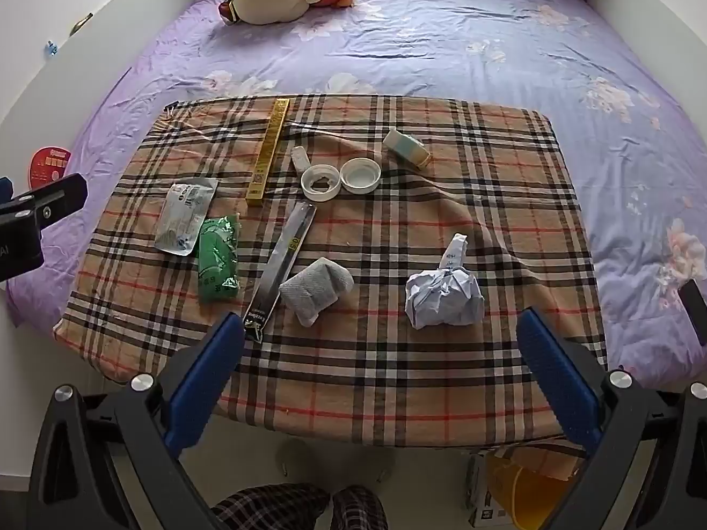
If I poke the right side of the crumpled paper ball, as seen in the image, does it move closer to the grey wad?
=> yes
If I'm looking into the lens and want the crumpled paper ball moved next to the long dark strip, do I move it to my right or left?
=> right
